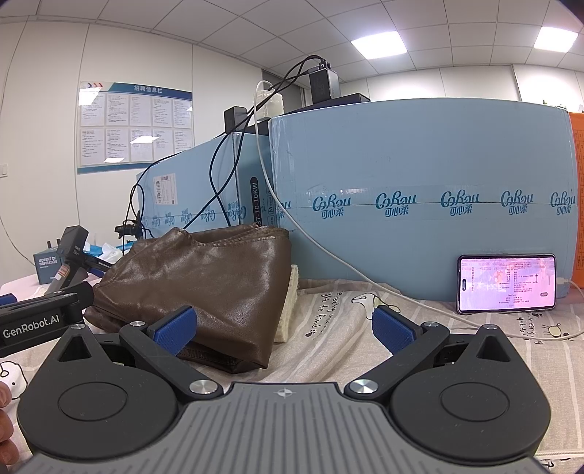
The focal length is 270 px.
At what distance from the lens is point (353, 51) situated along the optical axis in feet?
9.004

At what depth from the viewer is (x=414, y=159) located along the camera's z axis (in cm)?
30.4

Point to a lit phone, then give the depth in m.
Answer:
[507, 284], 0.256 m

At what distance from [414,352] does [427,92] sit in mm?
4249

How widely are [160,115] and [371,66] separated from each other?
9.633 ft

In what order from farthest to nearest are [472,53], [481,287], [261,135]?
1. [472,53]
2. [261,135]
3. [481,287]

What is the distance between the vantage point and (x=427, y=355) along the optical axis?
67mm

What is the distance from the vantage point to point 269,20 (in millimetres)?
2014

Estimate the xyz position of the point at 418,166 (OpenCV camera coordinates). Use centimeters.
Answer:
(17.1, -9.7, 30.3)

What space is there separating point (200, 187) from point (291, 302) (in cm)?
31.2

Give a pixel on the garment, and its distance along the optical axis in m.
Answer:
(204, 280), 0.280 m

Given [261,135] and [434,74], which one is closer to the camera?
[261,135]

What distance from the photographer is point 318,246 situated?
1.248ft

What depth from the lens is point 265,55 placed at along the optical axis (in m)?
2.785

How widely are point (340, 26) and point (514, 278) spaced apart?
3030mm

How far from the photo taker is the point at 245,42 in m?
2.413

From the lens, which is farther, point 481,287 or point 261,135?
point 261,135

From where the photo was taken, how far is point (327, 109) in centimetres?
33.8

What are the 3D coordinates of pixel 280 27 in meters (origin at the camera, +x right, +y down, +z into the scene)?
(-0.026, -2.232, 2.166)
